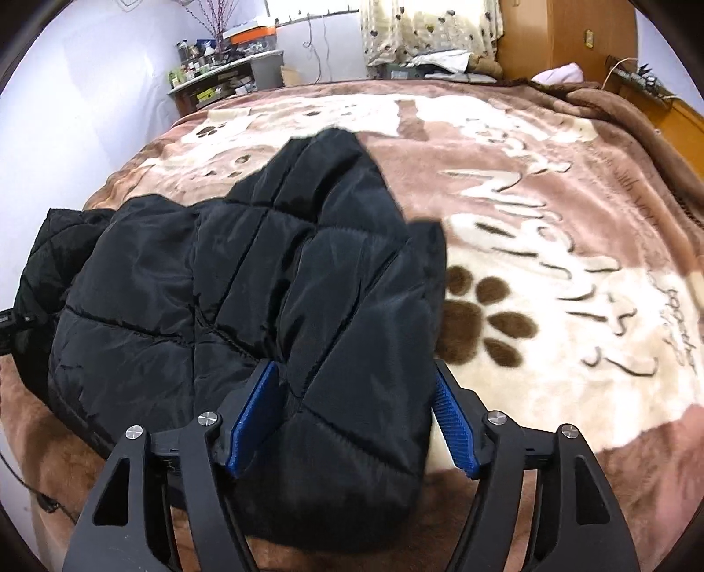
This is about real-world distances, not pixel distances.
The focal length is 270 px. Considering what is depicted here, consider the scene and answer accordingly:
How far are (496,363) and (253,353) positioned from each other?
0.663ft

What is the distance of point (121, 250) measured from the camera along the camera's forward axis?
15.7 centimetres

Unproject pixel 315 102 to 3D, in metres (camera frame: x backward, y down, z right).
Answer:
(-0.727, -0.640, -0.116)

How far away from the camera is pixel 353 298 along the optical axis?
0.123 metres

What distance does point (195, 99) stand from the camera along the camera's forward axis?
1314mm

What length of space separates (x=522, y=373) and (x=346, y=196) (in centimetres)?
21.2

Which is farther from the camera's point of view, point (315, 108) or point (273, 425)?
point (315, 108)

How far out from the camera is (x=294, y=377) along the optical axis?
11.8cm

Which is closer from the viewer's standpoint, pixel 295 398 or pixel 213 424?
pixel 213 424

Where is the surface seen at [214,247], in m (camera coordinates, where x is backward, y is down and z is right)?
(-0.156, -0.031, -0.087)

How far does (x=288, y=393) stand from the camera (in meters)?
0.120

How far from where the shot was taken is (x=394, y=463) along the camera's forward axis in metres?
0.087

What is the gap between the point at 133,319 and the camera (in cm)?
14.3

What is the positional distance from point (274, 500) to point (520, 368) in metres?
0.224

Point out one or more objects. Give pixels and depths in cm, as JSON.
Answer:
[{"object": "blanket", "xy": [549, 308], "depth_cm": 23.7}, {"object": "black padded jacket", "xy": [247, 281], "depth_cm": 14.5}]

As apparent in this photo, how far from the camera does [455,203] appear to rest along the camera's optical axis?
342 millimetres

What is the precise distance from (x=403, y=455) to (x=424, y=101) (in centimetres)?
87.7

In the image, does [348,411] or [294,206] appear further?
[294,206]
